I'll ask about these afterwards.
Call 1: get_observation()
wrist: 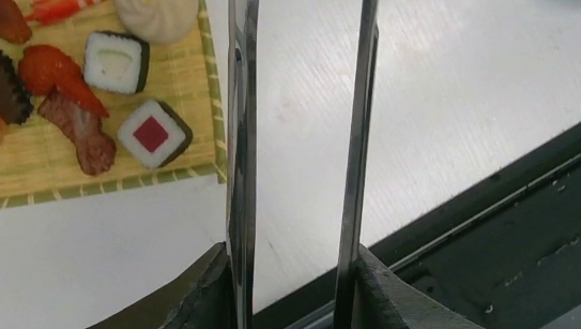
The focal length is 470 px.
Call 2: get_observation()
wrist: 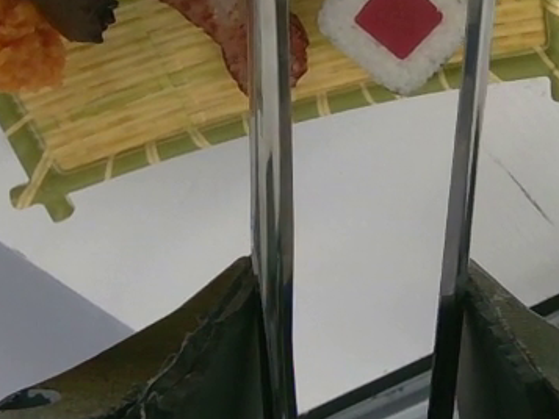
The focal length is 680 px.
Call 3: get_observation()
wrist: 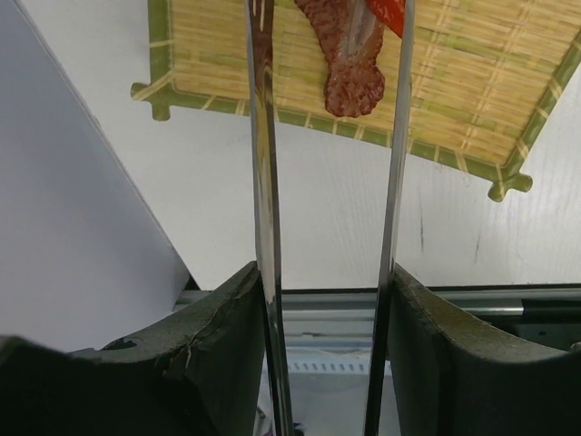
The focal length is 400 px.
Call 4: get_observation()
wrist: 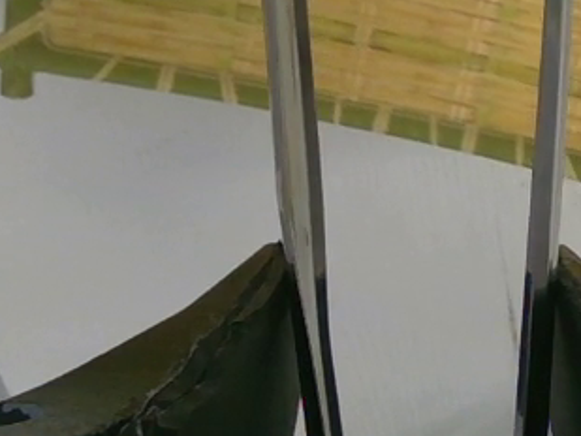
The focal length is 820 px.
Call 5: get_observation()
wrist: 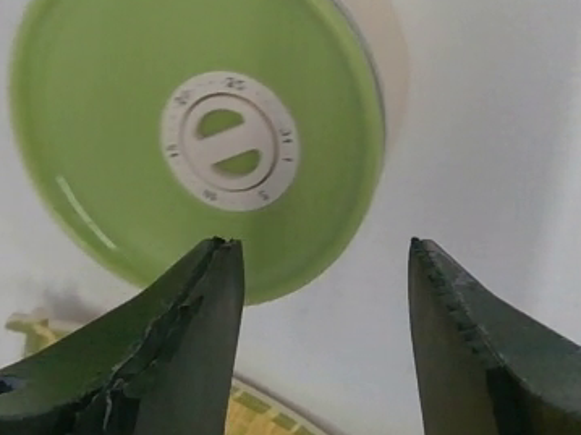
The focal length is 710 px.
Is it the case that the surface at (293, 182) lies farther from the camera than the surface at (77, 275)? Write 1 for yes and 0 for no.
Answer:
0
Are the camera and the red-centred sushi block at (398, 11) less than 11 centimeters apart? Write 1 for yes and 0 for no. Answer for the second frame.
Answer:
0
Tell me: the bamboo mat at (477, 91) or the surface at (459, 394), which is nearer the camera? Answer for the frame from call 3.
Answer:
the surface at (459, 394)
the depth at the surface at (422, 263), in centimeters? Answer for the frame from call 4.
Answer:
Somewhere near 30.2 centimeters.
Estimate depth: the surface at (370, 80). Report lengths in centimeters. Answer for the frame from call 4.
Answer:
Its depth is about 25.9 centimeters.
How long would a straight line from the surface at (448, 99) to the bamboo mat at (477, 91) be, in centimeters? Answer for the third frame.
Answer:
I'd say 1.4 centimeters.
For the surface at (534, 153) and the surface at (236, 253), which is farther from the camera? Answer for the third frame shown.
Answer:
Farther: the surface at (236, 253)
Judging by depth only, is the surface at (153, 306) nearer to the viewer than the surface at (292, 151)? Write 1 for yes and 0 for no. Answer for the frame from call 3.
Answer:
0
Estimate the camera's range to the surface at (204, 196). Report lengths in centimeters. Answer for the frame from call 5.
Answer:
It's 21.4 centimeters away.
